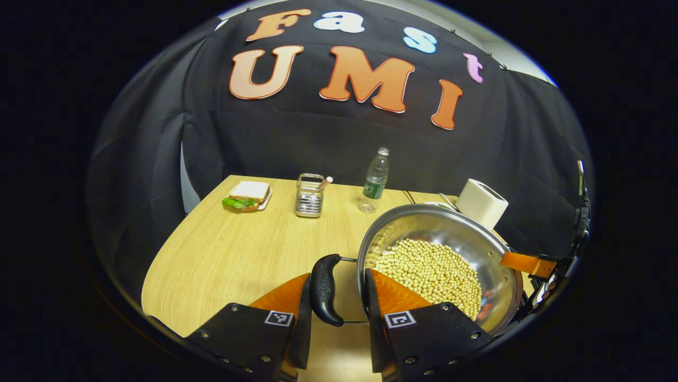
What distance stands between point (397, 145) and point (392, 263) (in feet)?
2.027

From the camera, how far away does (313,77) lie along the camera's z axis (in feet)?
1.631

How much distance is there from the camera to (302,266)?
1.001ft

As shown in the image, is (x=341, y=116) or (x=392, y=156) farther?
(x=392, y=156)

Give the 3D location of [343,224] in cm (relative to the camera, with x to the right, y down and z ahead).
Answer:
(1.4, 9.3, 45.6)

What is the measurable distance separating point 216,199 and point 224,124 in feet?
1.330

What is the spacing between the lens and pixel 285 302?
86 mm

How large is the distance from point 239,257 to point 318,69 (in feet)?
2.374

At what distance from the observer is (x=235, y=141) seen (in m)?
0.623

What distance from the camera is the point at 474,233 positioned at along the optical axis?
22.6 centimetres

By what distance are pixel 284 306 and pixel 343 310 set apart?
0.193m

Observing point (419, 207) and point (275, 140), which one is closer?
point (419, 207)

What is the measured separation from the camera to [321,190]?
43.1 cm

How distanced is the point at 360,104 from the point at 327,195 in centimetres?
42.7

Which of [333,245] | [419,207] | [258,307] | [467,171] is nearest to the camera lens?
[258,307]

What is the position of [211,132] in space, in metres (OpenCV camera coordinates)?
(-0.584, -0.323, 0.569)

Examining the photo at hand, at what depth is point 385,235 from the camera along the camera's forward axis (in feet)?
0.717

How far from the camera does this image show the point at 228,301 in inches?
7.25

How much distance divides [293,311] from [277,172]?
0.732m

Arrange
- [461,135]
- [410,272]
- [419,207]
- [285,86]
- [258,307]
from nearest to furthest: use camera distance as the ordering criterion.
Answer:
[258,307], [410,272], [419,207], [285,86], [461,135]

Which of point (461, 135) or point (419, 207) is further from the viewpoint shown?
point (461, 135)

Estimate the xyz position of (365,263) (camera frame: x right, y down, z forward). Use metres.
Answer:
(0.028, 0.081, 0.160)

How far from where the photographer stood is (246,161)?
69.1 centimetres
